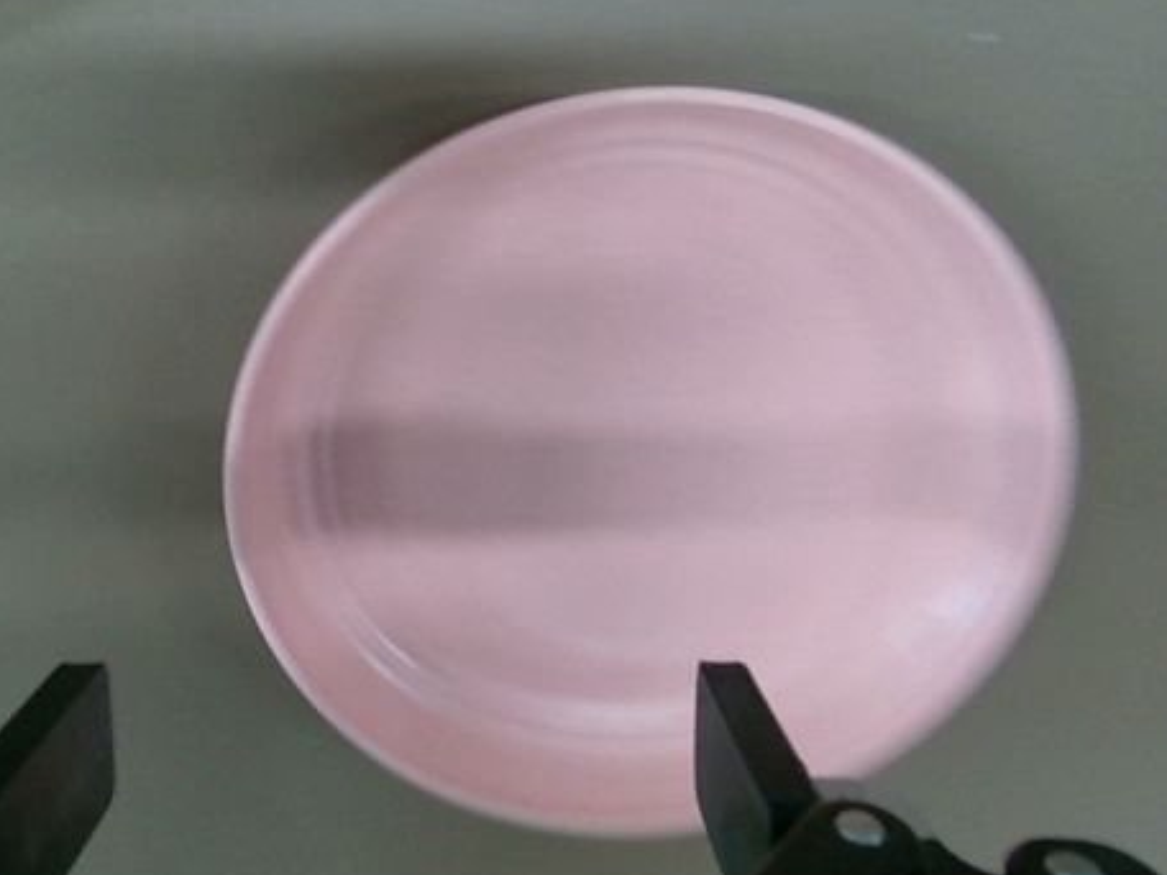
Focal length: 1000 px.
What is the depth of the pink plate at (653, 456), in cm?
23.1
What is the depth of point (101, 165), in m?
0.234
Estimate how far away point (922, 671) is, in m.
0.255
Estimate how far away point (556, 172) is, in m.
0.217
